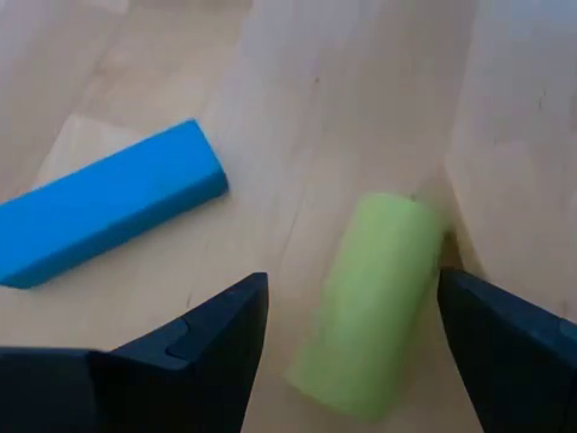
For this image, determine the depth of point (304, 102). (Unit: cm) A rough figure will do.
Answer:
I'd estimate 15 centimeters.
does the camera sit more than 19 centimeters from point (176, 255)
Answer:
no
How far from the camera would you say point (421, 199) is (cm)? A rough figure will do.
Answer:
I'd say 14 centimeters.
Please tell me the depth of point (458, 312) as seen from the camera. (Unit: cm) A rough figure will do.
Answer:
Estimated at 9 centimeters.
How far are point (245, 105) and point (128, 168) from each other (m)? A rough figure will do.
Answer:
Looks like 0.05 meters.
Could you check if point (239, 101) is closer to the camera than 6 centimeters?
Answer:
no
